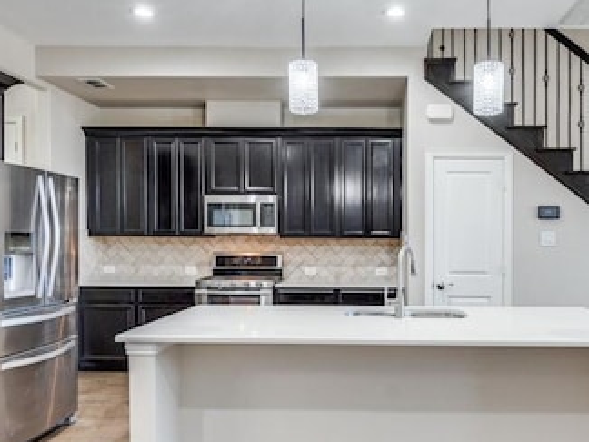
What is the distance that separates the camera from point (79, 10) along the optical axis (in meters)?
4.73

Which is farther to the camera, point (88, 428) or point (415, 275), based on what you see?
point (415, 275)

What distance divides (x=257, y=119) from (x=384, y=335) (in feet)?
13.6

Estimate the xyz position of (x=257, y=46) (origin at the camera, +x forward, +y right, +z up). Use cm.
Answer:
(539, -30, 148)

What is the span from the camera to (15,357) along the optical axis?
3878 mm

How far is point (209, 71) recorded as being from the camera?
554cm

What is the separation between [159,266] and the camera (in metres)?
6.71

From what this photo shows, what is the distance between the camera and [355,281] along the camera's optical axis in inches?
251

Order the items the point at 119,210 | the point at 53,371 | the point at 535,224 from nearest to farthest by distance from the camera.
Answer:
the point at 53,371 < the point at 535,224 < the point at 119,210

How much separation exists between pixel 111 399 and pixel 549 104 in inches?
183

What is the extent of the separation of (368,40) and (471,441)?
339 centimetres

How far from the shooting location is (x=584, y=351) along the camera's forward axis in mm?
2841

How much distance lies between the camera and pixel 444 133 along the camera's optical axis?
204 inches

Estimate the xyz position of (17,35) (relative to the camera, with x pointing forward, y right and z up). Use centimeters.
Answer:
(541, -222, 150)

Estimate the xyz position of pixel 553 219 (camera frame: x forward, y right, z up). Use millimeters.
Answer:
(5017, 2209, 16)

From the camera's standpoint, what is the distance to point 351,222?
6054 millimetres

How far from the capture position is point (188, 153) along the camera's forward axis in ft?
20.8

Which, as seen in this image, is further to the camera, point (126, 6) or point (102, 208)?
point (102, 208)

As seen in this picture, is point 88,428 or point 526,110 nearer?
point 88,428

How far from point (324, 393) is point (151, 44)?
3668 millimetres

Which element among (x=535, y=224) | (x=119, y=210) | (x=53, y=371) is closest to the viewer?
(x=53, y=371)

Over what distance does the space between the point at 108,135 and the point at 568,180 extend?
4418 mm

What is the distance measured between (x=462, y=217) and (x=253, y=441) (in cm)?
285
